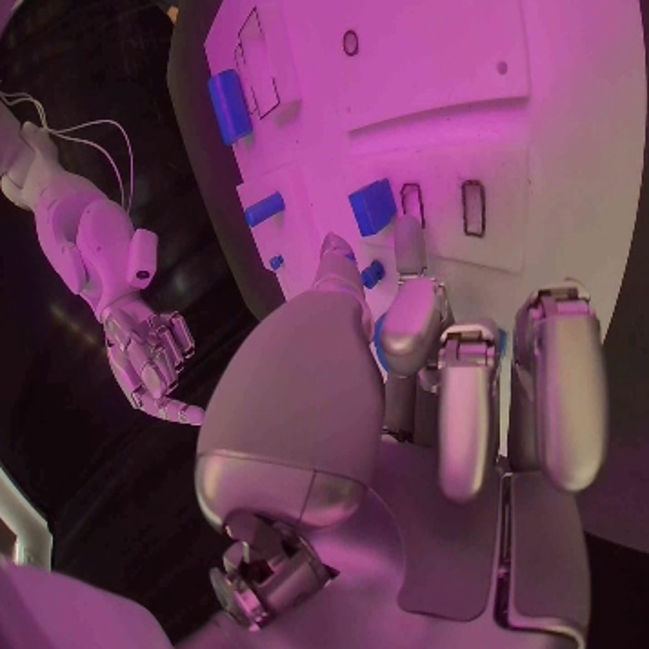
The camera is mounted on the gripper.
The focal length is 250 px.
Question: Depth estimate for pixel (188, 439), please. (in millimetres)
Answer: 898 mm

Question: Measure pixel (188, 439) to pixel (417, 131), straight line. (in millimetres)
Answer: 1081 mm

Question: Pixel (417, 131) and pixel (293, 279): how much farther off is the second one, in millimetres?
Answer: 183 mm

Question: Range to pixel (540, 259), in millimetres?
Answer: 96 mm

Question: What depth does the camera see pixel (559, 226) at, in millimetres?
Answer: 82 mm

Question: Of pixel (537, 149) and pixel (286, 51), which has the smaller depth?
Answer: pixel (537, 149)

